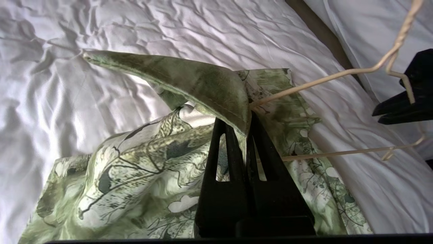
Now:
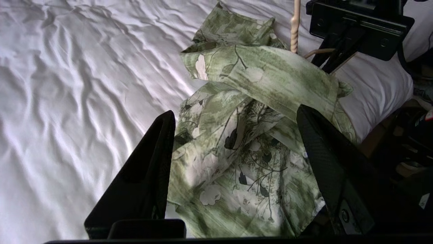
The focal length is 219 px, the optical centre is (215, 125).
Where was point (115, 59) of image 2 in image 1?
[112, 129]
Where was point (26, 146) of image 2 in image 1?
out of view
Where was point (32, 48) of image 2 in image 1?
[10, 96]
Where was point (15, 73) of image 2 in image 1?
out of view
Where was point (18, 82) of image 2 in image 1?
out of view
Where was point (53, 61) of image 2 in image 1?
[32, 118]
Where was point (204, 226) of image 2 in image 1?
out of view
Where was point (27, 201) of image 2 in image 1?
out of view
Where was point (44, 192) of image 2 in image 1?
out of view
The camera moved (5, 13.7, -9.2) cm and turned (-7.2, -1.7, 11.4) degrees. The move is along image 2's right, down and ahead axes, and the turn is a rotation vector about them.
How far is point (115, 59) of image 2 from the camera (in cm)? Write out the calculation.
In image 1: (112, 129)
Lens distortion: small
With the camera's turn undone = (112, 129) rotated by (7.2, 1.7, -11.4) degrees = (120, 121)
Shift in y = 121 - 59 = 62 px
Pixels from centre = 121 - 125 = -4 px
Depth = (focal length * move down - pixels from centre * move ahead) / shift = (219 * 13.7 - (-4) * (-9.2)) / 62 = (3000.3 - 36.8) / 62 = 2963.5 / 62 = 47.8 cm
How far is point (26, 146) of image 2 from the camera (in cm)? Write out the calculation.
In image 1: out of view, so can't triangulate
Depth by eye ≈ 38.3 cm
